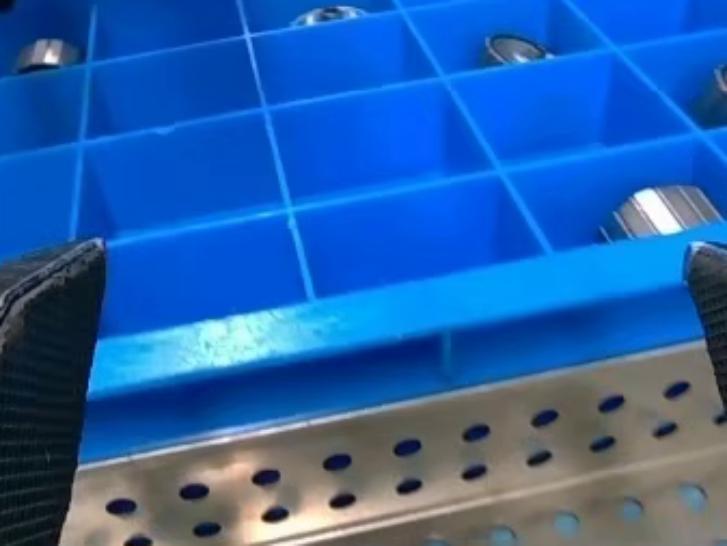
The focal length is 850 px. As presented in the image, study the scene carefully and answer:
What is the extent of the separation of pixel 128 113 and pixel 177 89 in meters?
0.019

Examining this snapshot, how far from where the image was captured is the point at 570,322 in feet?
0.541

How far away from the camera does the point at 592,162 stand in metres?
0.221

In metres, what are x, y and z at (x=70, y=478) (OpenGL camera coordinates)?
(-0.030, -0.021, -0.087)

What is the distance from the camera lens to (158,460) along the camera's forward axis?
0.158 m

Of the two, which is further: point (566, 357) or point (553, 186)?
point (553, 186)

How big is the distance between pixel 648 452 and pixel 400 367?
68mm

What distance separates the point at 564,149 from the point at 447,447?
0.128m

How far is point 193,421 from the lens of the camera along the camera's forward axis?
16.0 centimetres

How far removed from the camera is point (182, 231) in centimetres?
20.8

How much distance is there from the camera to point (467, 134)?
244 mm

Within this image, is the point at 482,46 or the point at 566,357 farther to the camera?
the point at 482,46

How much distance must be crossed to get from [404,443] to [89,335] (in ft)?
0.298

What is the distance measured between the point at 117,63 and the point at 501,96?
0.126 metres

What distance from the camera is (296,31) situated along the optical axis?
0.920 feet

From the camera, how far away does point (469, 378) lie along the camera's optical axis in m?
0.168

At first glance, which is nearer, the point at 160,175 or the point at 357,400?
the point at 357,400

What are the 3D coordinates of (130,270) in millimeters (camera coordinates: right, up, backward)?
(-58, 0, -210)

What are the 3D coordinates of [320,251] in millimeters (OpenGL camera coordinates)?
(-11, 5, -220)

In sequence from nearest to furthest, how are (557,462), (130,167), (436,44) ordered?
(557,462)
(130,167)
(436,44)

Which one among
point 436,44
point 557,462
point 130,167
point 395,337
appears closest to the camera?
point 395,337

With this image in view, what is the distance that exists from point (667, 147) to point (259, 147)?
0.113 metres

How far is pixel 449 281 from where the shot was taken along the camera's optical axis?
0.162m
